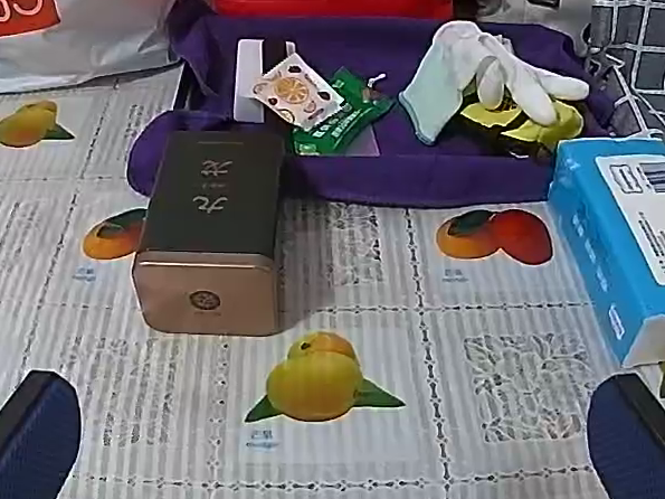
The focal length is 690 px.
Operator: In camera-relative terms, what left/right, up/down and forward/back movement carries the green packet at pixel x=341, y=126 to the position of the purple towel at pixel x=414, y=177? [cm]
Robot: right: 5.0, down: 4.0, back: 5.4
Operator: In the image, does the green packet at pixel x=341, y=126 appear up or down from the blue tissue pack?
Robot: up
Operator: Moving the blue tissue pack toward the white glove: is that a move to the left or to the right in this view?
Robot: left
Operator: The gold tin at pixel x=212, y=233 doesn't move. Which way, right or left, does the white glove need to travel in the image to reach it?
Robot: left
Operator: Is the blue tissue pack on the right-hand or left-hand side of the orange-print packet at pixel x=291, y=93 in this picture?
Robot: right
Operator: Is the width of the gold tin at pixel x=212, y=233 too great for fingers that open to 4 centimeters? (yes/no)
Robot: Yes
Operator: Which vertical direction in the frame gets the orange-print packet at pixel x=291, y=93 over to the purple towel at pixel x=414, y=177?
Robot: down
